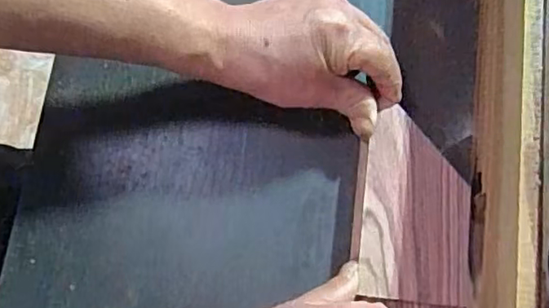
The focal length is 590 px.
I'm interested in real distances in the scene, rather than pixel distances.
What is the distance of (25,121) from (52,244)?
959 millimetres

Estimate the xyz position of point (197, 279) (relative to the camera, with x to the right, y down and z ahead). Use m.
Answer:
(-0.054, 0.088, 0.416)

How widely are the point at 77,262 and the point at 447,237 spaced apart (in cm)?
25.5

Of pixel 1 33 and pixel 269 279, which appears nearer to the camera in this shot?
pixel 1 33

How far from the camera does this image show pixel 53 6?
1.052ft

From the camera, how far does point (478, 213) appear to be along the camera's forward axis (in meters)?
0.404

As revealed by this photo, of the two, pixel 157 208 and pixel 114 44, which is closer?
pixel 114 44

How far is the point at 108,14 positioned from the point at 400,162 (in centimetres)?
20.9

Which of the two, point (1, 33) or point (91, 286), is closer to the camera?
point (1, 33)

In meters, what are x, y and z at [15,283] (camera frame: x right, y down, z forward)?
(-0.178, 0.089, 0.417)

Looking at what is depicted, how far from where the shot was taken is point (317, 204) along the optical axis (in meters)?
0.417

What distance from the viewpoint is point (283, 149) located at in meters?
0.428

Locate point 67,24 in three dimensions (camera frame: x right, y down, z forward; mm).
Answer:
(-115, -72, 330)

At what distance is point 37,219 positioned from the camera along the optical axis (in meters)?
0.424

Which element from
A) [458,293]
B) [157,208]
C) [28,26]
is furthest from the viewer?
[157,208]

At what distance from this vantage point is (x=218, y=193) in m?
0.422

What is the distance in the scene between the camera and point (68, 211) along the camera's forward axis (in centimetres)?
42.5

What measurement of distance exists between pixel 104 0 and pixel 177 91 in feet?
0.402

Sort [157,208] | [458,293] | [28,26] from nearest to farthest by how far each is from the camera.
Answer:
1. [28,26]
2. [458,293]
3. [157,208]

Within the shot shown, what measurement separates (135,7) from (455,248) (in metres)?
0.254

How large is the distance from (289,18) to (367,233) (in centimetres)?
15.0

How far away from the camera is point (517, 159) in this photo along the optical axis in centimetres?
32.6

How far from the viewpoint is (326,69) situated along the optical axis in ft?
1.199
